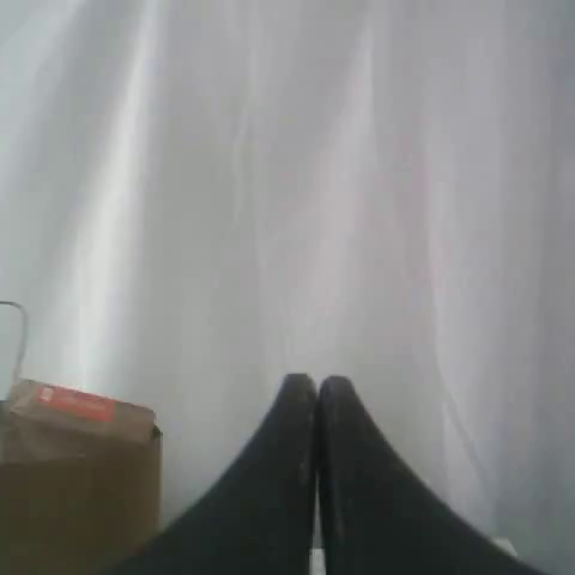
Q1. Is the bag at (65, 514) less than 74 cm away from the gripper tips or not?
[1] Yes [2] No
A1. [1]

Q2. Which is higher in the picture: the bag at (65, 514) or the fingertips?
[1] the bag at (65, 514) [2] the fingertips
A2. [2]

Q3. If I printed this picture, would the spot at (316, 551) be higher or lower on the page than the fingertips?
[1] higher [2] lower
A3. [2]

